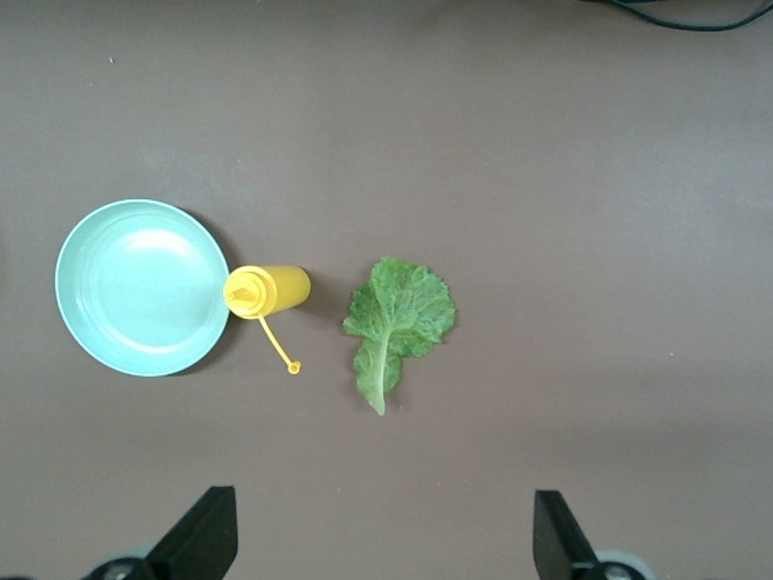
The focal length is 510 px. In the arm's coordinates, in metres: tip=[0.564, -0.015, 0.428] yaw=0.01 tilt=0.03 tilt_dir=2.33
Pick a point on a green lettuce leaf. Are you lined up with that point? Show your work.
Green lettuce leaf: pixel (398, 322)
Going straight down, the gripper lands at: (418, 335)
Gap right in the image ≈ -0.022 m
Gap up in the image ≈ 0.016 m
Image right, in the arm's axes = (cos(yaw), sin(yaw)) = (cos(0.01), sin(0.01)) = (1.000, 0.010)
Image up, in the arm's axes = (-sin(yaw), cos(yaw)) = (-0.010, 1.000)
Move = gap right × image right + gap up × image up = -0.022 × (1.000, 0.010) + 0.016 × (-0.010, 1.000) = (-0.022, 0.016) m
New position = tip + move = (0.564, -0.015) + (-0.022, 0.016) = (0.542, 0.001) m
Distance to move = √((-0.022)² + 0.016²) = 0.027 m
Lined up (within 0.02 m)? 0.027 ≥ 0.02, so no
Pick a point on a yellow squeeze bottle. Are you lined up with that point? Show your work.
Yellow squeeze bottle: pixel (267, 289)
Going straight down, the gripper lands at: (418, 335)
Gap right in the image ≈ -0.128 m
Gap up in the image ≈ 0.059 m
Image right, in the arm's axes = (cos(yaw), sin(yaw)) = (cos(0.01), sin(0.01)) = (1.000, 0.010)
Image up, in the arm's axes = (-sin(yaw), cos(yaw)) = (-0.010, 1.000)
Move = gap right × image right + gap up × image up = -0.128 × (1.000, 0.010) + 0.059 × (-0.010, 1.000) = (-0.129, 0.058) m
New position = tip + move = (0.564, -0.015) + (-0.129, 0.058) = (0.435, 0.043) m
Distance to move = √((-0.129)² + 0.058²) = 0.141 m
Lined up (within 0.02 m)? 0.141 ≥ 0.02, so no
